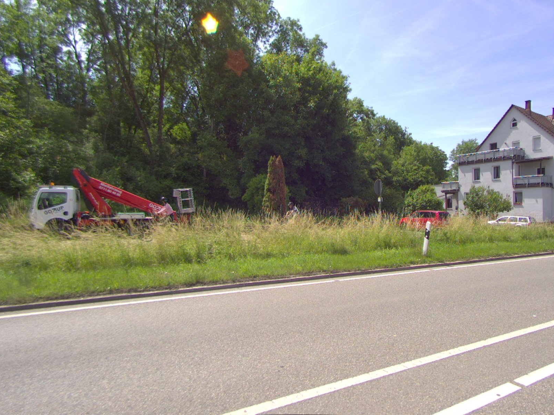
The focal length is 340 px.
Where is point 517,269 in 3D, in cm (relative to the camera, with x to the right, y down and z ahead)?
(615, 153, 831)

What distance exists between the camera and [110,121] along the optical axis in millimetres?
33482

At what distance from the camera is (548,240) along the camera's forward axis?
12.9 metres

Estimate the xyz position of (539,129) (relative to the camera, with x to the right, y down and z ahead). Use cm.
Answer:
(2929, -840, 3614)

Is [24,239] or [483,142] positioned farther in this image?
[483,142]

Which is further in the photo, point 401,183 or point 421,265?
point 401,183

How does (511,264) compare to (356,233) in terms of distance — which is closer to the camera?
(511,264)

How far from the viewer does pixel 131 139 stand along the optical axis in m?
33.6

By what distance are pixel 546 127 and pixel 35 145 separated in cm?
4963

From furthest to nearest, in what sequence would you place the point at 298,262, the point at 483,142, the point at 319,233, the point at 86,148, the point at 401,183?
1. the point at 401,183
2. the point at 483,142
3. the point at 86,148
4. the point at 319,233
5. the point at 298,262

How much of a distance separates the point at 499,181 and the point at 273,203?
3166 centimetres

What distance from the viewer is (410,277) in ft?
23.9

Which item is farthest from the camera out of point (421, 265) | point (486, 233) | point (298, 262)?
point (486, 233)

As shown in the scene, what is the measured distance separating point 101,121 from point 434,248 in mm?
31538

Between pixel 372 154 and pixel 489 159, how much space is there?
2144cm

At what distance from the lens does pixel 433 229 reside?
14152 millimetres

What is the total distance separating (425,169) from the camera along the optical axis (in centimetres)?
6233

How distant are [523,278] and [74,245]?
1002cm

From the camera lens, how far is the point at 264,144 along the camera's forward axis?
103 ft

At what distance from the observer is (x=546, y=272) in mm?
7782

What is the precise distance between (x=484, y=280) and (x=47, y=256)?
9203mm

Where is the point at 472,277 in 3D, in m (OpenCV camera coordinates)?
(4.34, 1.49, 7.27)

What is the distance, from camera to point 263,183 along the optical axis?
69.7ft
